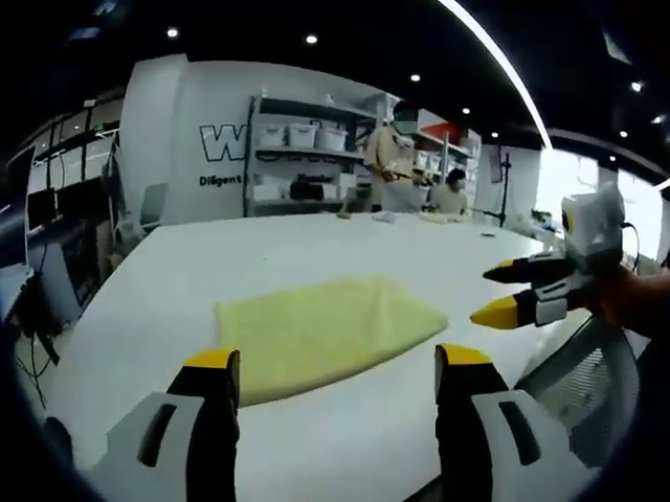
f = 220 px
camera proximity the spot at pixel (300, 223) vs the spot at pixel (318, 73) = The spot at pixel (300, 223).
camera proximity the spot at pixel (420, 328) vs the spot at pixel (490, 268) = The spot at pixel (420, 328).
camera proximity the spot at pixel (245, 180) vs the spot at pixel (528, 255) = The spot at pixel (528, 255).
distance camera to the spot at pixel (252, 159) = 185cm.
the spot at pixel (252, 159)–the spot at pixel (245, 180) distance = 67cm.
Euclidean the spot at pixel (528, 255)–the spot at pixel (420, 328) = 96cm.
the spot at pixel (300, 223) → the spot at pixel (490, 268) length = 81cm.
